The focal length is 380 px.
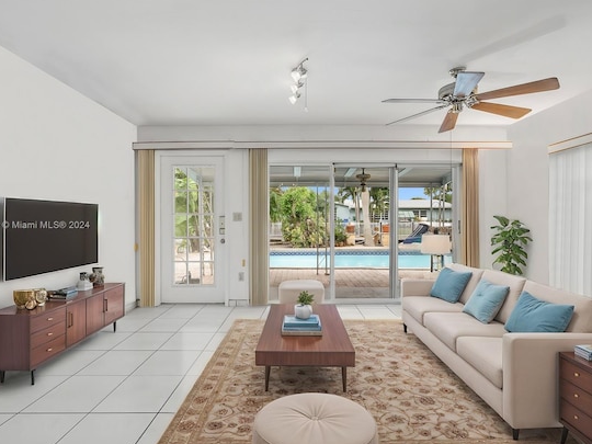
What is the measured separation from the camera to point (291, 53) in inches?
128

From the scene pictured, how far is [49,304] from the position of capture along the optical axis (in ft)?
10.9

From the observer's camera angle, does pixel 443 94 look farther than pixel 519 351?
Yes

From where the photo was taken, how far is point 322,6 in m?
2.55

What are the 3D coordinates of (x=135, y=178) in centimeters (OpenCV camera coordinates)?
(-243, -66, 573)

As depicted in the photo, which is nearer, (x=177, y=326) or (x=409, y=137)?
(x=177, y=326)

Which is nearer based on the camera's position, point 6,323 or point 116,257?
point 6,323

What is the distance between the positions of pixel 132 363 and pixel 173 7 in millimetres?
2971

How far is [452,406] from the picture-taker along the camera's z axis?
8.58 feet

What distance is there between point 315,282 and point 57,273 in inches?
114

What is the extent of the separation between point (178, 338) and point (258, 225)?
6.78 ft

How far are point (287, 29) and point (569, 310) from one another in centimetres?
279

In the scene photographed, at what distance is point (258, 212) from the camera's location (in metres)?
5.65

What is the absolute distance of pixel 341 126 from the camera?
5.68 meters

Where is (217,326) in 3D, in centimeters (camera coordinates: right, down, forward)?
(-97, 129, 465)

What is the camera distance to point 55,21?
277cm

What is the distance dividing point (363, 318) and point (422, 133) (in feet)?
9.53

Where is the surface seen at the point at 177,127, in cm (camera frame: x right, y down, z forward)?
(-181, -143, 576)

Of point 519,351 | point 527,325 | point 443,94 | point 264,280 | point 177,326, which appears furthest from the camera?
point 264,280

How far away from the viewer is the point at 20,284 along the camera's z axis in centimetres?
332

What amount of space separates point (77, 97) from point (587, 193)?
18.9 feet

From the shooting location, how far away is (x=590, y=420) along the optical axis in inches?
76.3

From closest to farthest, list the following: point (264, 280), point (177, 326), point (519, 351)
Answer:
point (519, 351) < point (177, 326) < point (264, 280)
